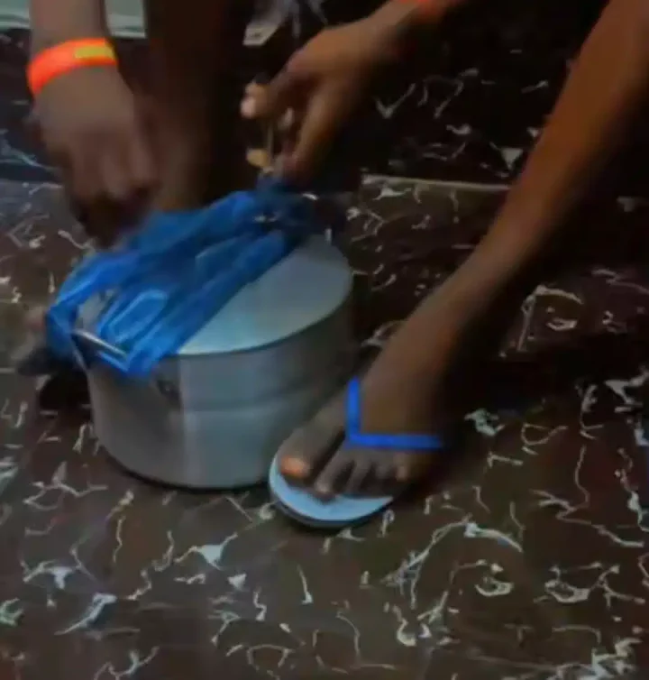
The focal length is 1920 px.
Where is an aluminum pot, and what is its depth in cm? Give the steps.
Position in the image: (234, 380)
Opposite edges: (124, 466), (351, 284)
Size in the image = sqrt((351 - 124)^2 + (466 - 284)^2) = 291 px
Actual size: about 23.5 cm
Distance from the camera = focal length * actual size / size in the image = 1920 * 23.5 / 291 = 155.1 cm
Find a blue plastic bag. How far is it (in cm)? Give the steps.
Position in the image: (176, 276)
Opposite edges: (51, 349), (308, 200)
Size in the image = sqrt((308 - 51)^2 + (349 - 200)^2) = 297 px
Actual size: about 24.0 cm
Distance from the camera = focal length * actual size / size in the image = 1920 * 24.0 / 297 = 155.2 cm
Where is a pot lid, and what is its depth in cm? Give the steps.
Position in the image: (278, 303)
Opposite edges: (179, 355), (345, 261)
Size in the image = sqrt((345 - 179)^2 + (355 - 261)^2) = 191 px
Actual size: about 15.4 cm
Distance from the camera = focal length * actual size / size in the image = 1920 * 15.4 / 191 = 154.8 cm
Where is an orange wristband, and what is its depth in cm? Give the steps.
Position in the image: (68, 60)
Opposite edges: (27, 75), (111, 46)
Size in the image = sqrt((111 - 27)^2 + (75 - 46)^2) = 89 px
Actual size: about 6.7 cm
Distance from the camera = focal length * actual size / size in the image = 1920 * 6.7 / 89 = 144.5 cm
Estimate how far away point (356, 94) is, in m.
1.52
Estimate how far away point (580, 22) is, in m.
1.88
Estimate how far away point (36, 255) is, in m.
1.92
